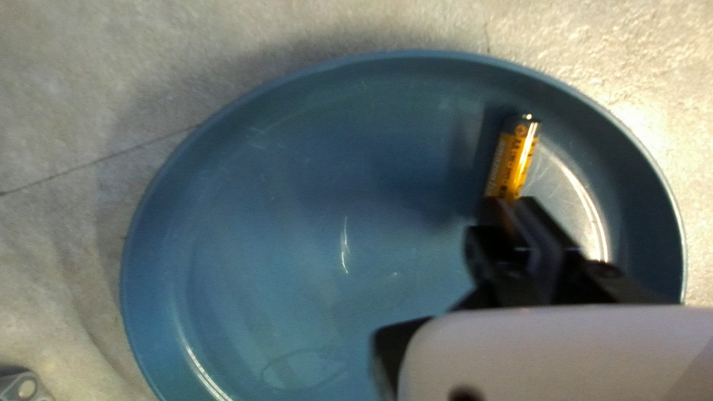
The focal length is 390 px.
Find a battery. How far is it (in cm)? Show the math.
Position in the image: (515, 153)
Edge pixels: (495, 151), (530, 161)
Span in the image = √((530 - 495)² + (161 - 151)²) = 36 px
True span ≈ 1.4 cm
Distance from the camera = focal length · true span / span in the image = 390 · 1.4 / 36 = 15.2 cm
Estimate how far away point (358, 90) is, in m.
0.156
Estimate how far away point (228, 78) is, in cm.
15.6
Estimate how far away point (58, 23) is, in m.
0.147
